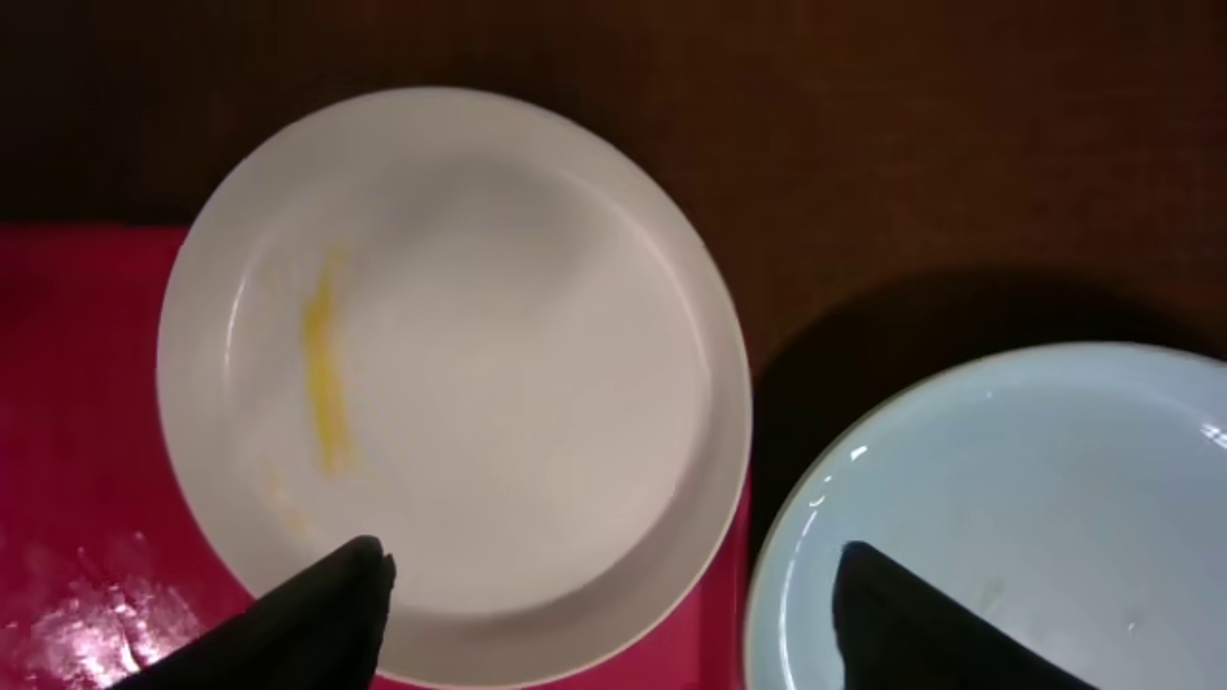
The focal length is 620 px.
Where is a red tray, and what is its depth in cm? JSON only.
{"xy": [117, 583], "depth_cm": 24.0}
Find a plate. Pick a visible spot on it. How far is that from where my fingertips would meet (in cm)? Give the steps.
Where the fingertips would meet: pixel (606, 571), depth ~ 9.5 cm
Plate: pixel (453, 374), depth ~ 21.9 cm
Forward = object depth - fingertip depth = 21.9 - 9.5 = 12.4 cm
Right of the fingertips ~ -5.4 cm
Down from the fingertips ~ -2.4 cm
Total distance = sqrt(forward**2 + right**2 + down**2) = sqrt(12.4**2 + (-5.4)**2 + (-2.4)**2) = 13.7 cm
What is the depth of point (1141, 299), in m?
0.195
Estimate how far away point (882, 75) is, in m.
0.202
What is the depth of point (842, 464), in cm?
19.5
